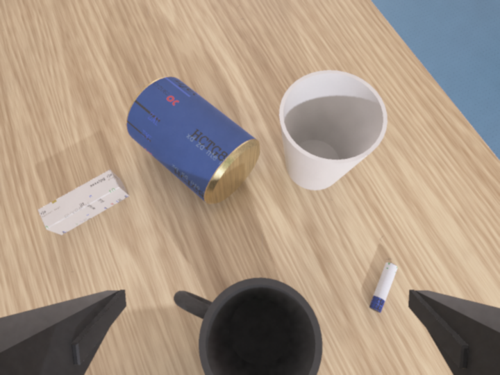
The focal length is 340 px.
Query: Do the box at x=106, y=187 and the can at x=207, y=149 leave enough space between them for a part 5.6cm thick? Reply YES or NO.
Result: NO
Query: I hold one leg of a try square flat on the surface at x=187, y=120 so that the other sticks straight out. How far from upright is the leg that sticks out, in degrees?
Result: 1 deg
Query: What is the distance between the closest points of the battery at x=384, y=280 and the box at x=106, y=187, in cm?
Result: 25.1cm
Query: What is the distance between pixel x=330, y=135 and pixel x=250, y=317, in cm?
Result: 19.1cm
